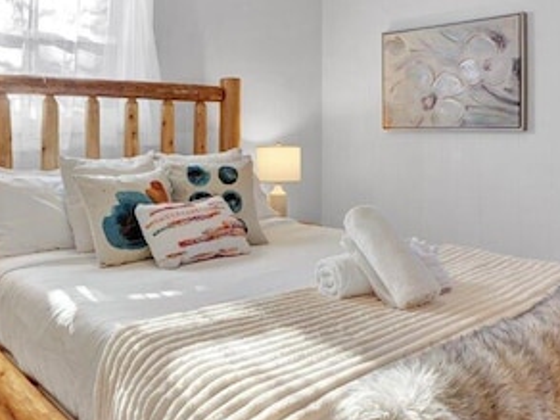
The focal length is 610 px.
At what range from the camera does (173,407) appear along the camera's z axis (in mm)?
1212

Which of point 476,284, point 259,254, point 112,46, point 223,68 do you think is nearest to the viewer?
point 476,284

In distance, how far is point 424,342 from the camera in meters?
1.42

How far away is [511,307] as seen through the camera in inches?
65.7

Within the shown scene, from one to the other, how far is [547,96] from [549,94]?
0.01m

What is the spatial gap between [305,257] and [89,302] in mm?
828

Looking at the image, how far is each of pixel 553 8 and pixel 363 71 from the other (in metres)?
1.24

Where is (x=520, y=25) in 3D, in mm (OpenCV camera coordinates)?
(1219, -933, 3009)

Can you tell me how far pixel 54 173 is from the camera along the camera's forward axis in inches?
103

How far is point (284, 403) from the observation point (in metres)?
1.13

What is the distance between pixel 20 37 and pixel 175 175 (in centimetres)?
100

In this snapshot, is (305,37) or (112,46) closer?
(112,46)

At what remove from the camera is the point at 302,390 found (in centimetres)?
118

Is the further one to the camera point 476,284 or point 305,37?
point 305,37

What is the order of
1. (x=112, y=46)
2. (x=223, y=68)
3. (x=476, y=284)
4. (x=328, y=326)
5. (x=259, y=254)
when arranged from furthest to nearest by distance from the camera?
(x=223, y=68) > (x=112, y=46) > (x=259, y=254) > (x=476, y=284) > (x=328, y=326)

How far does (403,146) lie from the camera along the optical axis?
3.66 metres

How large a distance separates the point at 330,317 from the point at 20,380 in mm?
946

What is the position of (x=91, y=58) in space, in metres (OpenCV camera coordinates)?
(-0.92, -0.74, 2.96)

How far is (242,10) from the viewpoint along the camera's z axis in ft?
11.9

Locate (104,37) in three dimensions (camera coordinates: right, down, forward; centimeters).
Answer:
(-87, -86, 298)

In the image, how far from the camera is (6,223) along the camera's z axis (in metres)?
2.36

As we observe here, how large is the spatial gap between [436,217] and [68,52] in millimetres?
2169

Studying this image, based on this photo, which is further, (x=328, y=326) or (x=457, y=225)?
(x=457, y=225)
